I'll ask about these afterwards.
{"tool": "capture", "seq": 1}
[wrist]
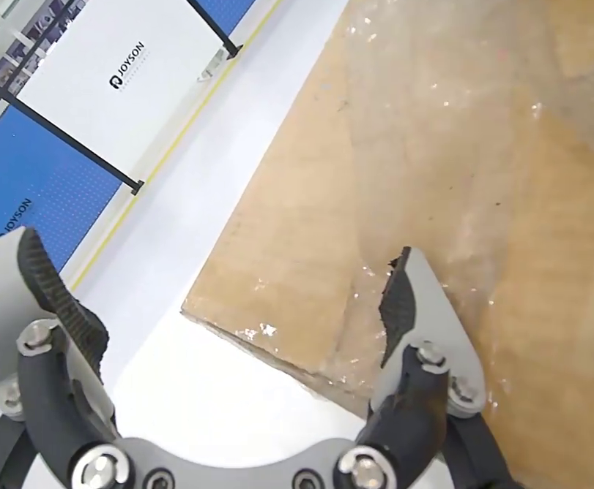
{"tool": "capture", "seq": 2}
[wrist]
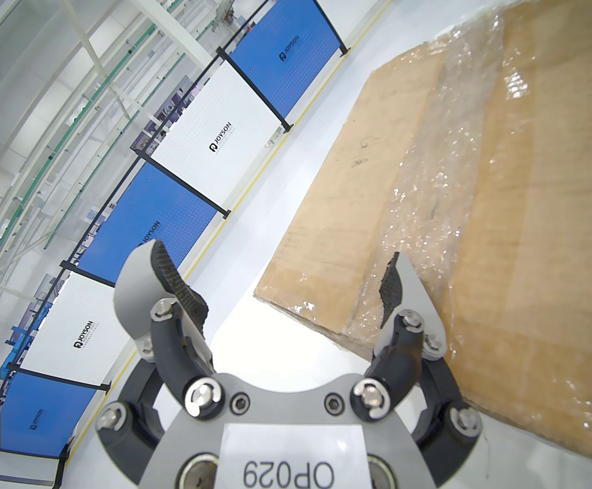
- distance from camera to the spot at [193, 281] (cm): 254
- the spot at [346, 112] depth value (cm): 208
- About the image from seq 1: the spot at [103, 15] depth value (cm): 221
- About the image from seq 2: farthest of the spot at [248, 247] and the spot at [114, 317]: spot at [114, 317]
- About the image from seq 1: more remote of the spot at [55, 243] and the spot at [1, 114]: spot at [55, 243]
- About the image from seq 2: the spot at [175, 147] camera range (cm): 241
